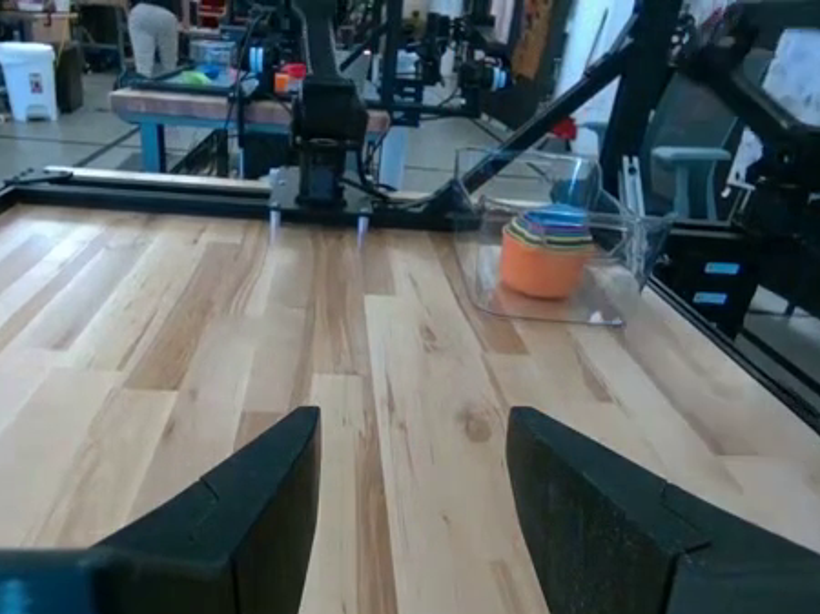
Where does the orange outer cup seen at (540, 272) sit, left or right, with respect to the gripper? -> Right.
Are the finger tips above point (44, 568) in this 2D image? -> Yes.
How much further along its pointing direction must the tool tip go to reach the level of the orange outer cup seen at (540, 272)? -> 41.3 cm.
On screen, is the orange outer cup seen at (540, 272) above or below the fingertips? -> Above.
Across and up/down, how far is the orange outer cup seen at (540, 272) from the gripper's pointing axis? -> Right 14.0 cm and down 7.2 cm.
